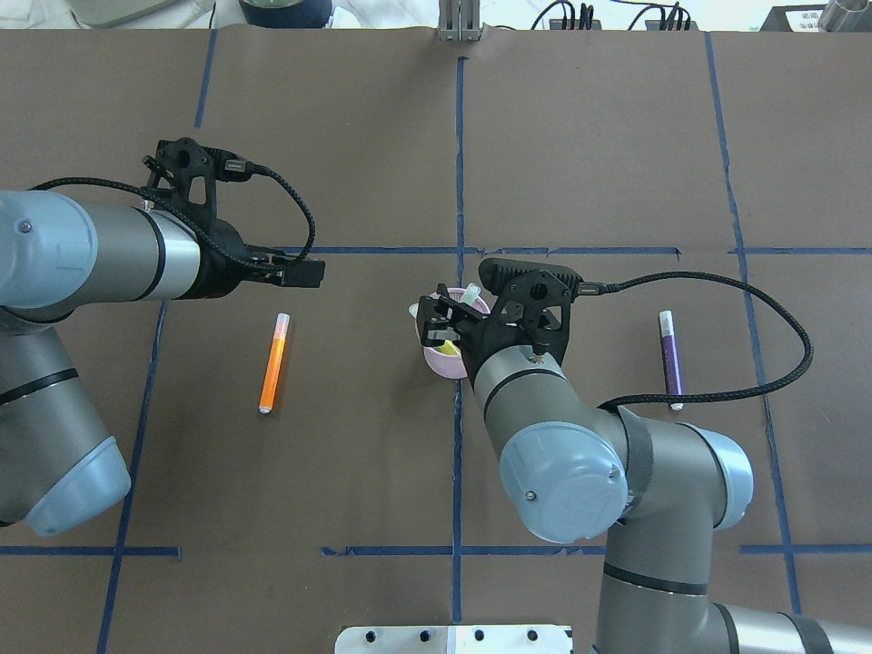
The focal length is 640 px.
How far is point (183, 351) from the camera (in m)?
0.840
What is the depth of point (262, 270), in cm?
60.0
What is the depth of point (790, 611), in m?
0.735
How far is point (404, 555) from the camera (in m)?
0.758
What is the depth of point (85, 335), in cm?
85.0
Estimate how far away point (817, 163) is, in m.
0.952
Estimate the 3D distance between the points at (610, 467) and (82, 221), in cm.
38.5
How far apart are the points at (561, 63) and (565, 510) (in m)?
0.821
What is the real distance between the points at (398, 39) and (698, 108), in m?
0.491
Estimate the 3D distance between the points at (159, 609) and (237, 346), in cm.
32.4
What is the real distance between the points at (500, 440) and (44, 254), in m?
0.319
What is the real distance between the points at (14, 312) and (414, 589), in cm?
50.2
